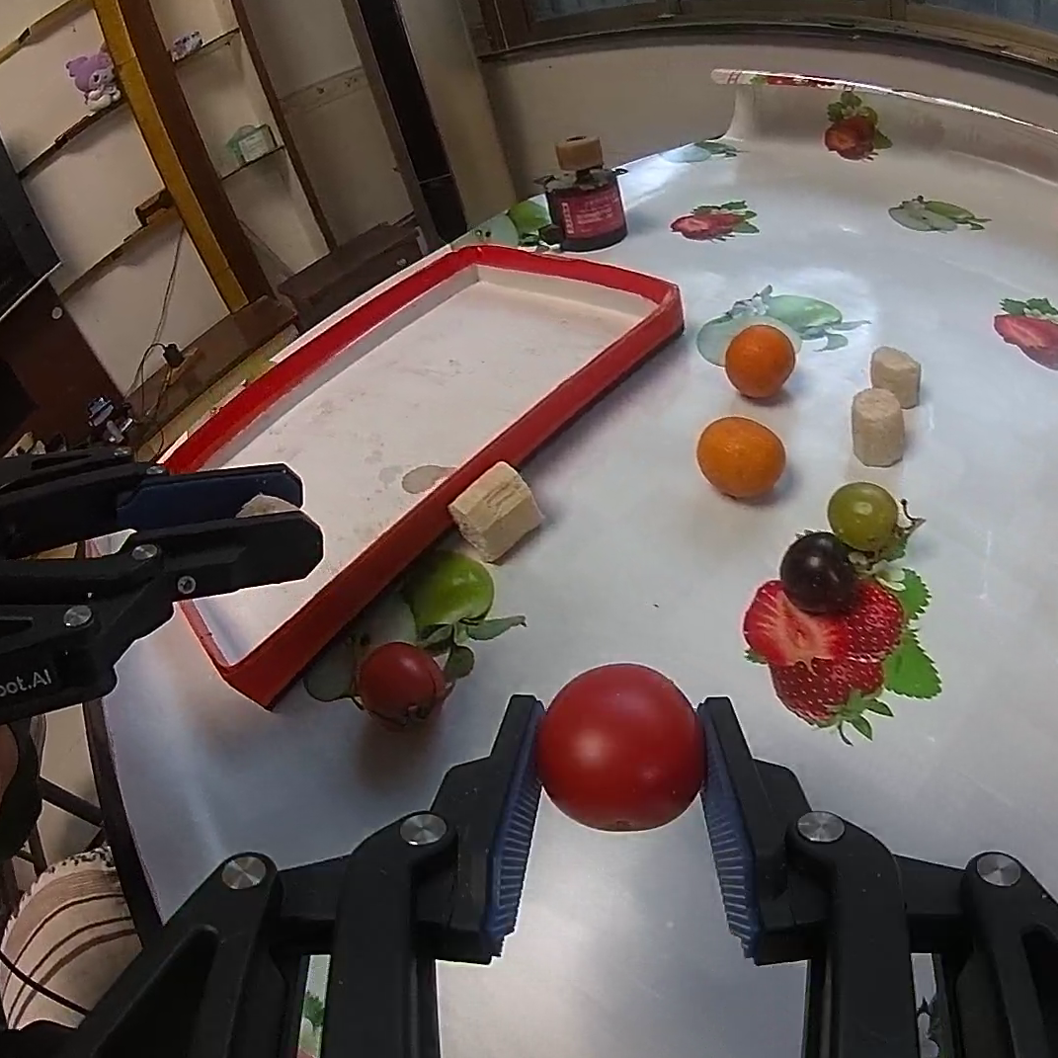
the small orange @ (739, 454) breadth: 3.6 cm
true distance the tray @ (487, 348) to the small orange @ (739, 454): 20.1 cm
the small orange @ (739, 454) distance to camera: 23.2 cm
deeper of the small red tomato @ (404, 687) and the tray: the tray
